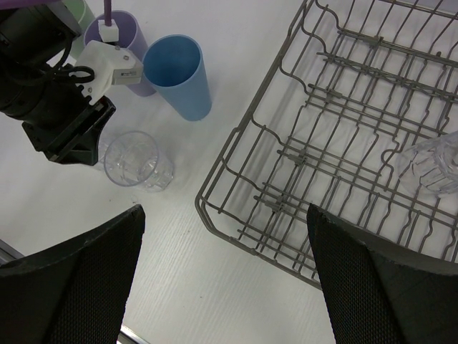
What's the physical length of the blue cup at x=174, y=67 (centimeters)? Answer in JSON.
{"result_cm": 12.4}
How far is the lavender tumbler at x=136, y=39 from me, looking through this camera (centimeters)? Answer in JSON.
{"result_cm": 40.3}
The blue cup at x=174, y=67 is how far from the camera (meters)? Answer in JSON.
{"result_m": 0.439}
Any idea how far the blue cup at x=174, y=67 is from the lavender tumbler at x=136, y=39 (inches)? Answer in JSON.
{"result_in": 2.6}
